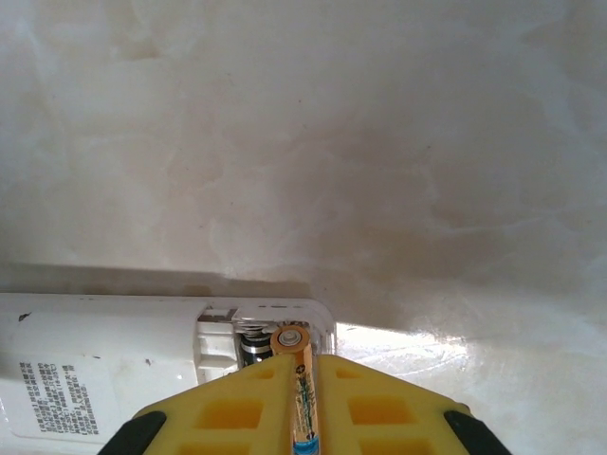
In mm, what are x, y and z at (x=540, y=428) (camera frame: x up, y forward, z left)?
(-57, 106, -68)

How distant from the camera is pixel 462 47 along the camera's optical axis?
0.08 m

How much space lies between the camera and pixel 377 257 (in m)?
0.10

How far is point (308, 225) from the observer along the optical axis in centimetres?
10.1

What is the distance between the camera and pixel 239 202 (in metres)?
0.10

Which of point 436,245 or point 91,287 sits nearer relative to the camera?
point 436,245

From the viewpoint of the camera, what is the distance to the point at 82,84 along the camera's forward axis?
0.10 metres

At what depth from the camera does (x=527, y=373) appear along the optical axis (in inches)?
4.01

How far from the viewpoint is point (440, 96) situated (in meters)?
0.09

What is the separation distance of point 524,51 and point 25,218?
146mm

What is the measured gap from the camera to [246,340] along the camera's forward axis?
0.10 m

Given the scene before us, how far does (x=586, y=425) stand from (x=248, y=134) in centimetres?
12.2

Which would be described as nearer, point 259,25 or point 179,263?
point 259,25

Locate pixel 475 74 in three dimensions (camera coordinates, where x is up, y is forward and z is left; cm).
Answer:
(3.6, 8.4, -3.9)

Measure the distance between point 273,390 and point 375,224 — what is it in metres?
0.05

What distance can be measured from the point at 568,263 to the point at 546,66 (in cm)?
4.7

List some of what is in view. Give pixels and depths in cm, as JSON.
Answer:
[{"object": "white remote", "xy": [86, 355], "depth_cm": 10.5}, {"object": "battery", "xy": [302, 392], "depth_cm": 9.4}, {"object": "pale table", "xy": [379, 142], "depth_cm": 9.2}]

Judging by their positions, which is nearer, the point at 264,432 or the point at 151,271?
the point at 264,432
